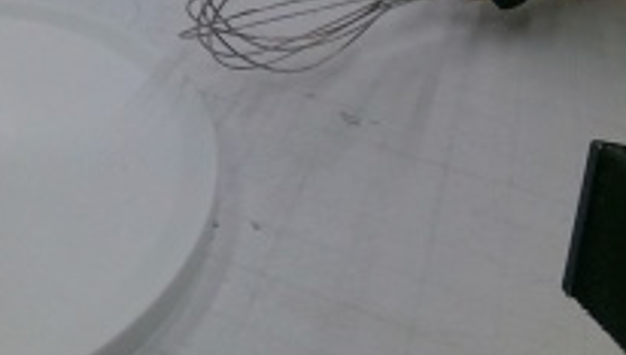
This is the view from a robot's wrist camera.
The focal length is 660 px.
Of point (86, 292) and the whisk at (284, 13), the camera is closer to point (86, 292).
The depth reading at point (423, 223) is 24.3 cm.
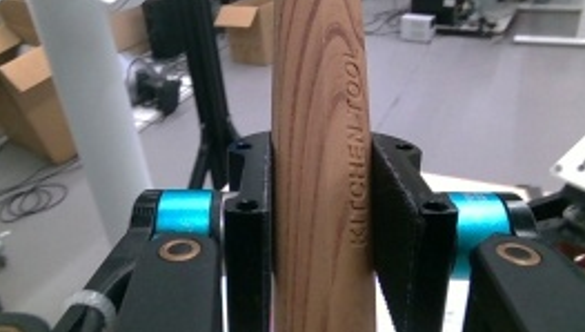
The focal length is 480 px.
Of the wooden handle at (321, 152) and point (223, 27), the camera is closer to the wooden handle at (321, 152).
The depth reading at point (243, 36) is 283.0 cm.
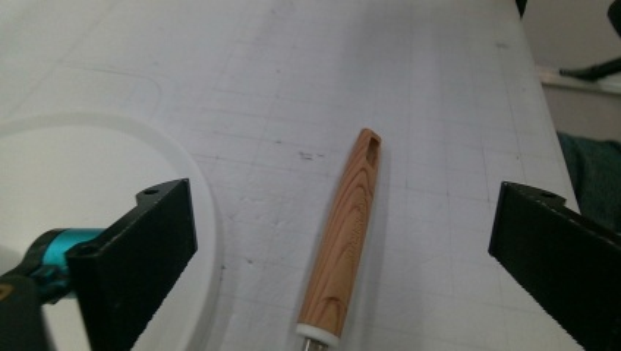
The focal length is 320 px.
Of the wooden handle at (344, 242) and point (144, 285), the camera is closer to point (144, 285).
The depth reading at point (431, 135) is 21.0 cm.
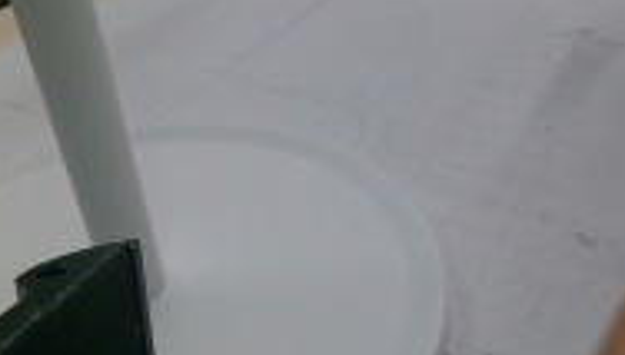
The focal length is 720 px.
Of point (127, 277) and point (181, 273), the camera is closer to point (127, 277).
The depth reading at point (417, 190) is 30.4 cm.
